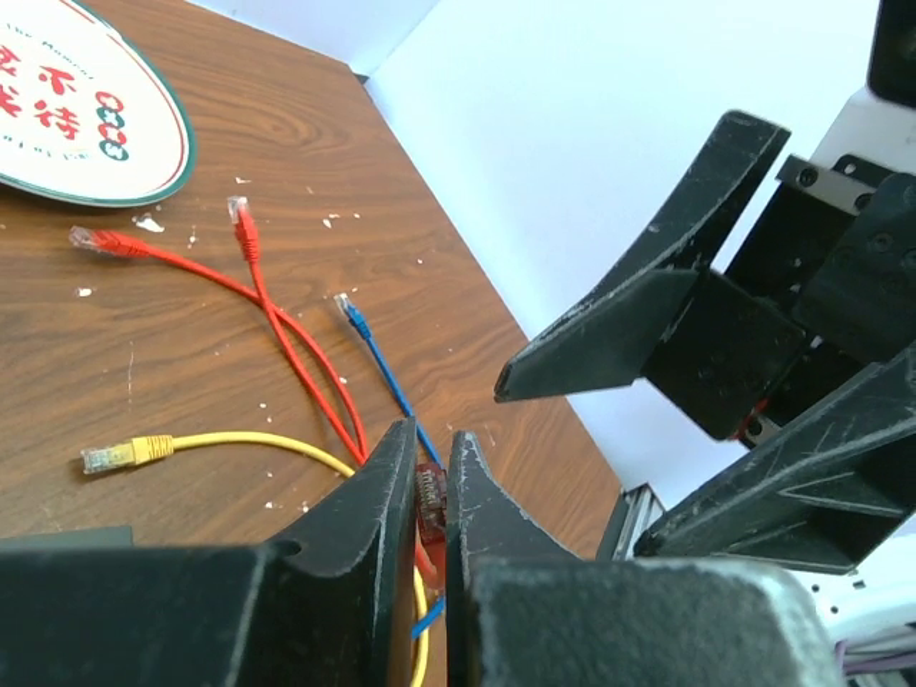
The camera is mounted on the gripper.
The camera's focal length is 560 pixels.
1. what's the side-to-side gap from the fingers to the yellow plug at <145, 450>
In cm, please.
left 15.5
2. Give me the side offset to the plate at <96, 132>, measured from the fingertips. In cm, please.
left 23.7
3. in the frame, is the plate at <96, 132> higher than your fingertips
yes
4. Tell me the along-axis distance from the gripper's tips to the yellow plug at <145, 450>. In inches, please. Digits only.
2.7
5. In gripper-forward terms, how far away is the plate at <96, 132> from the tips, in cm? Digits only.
27.3
